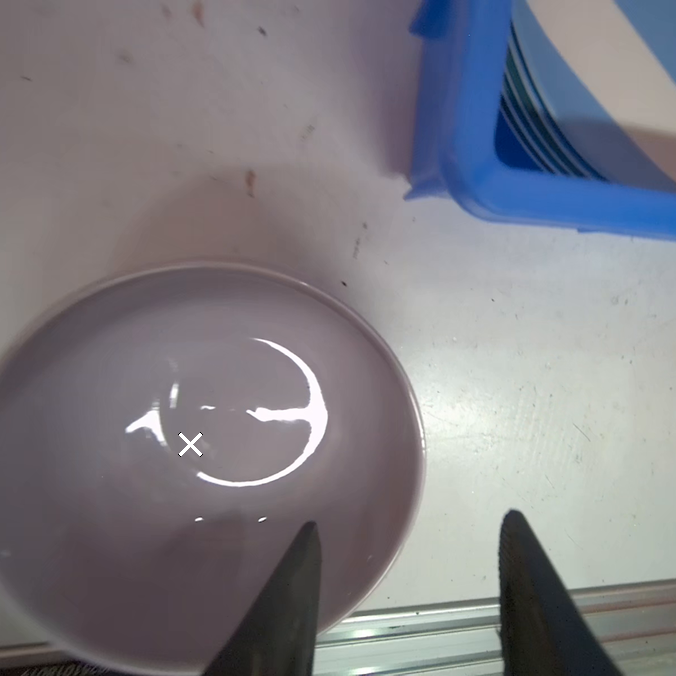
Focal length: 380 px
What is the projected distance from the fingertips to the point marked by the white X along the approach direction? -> Around 8.5 centimeters.
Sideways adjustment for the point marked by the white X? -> 9.7 centimeters left.
